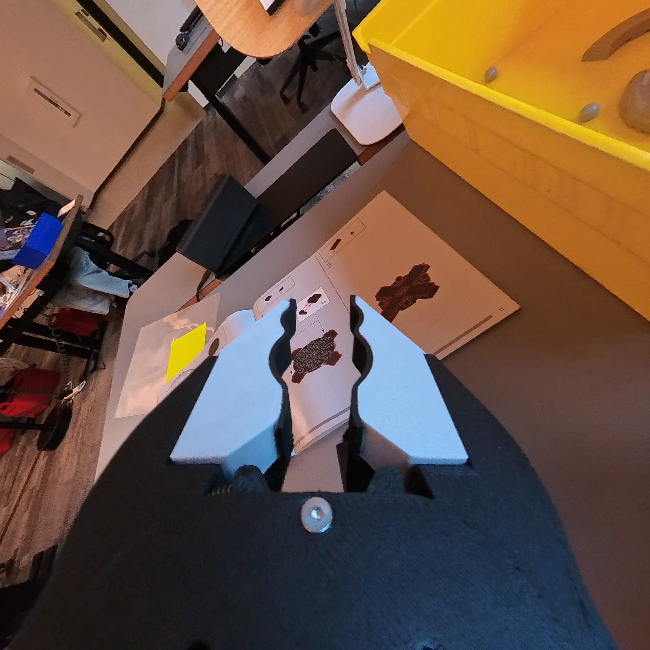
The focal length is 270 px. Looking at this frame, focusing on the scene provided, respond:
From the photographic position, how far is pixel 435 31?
226 mm

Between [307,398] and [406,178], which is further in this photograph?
[406,178]

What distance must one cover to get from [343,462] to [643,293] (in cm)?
19.2

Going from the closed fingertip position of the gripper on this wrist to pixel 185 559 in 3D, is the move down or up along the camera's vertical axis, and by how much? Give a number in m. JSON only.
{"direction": "down", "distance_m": 0.053}

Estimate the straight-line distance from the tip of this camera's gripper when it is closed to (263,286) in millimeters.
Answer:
198

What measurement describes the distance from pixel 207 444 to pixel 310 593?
38 millimetres

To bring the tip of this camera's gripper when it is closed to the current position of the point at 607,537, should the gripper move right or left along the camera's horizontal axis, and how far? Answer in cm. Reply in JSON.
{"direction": "right", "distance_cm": 12.7}

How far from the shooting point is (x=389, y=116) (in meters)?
0.313

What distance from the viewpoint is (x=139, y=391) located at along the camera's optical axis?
40.7cm

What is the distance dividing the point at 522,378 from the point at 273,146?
8.142 ft

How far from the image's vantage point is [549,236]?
16.7cm

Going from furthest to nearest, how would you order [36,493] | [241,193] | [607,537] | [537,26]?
[36,493] → [241,193] → [537,26] → [607,537]

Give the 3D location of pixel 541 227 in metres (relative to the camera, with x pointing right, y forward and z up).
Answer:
(0.133, 0.168, 0.060)

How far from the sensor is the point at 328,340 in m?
0.245

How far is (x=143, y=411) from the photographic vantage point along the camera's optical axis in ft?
1.250

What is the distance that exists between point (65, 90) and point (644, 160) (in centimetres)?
780.1

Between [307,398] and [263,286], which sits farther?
[263,286]

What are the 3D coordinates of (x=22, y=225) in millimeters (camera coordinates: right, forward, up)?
(-1842, 1663, 604)

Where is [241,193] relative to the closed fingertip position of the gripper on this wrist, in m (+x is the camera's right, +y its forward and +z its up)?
(-0.119, 0.239, 0.174)

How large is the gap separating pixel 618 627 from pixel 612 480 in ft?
0.182

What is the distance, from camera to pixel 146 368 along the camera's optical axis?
421 mm

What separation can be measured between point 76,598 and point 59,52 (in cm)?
761.7

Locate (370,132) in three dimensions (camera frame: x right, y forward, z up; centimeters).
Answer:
(5.3, 32.2, 22.7)

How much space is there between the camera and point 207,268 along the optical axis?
1.313ft

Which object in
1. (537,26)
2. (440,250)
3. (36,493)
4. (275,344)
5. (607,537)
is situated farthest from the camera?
(36,493)

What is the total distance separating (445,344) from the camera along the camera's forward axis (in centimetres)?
19.0

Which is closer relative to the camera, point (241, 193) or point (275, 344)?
point (275, 344)
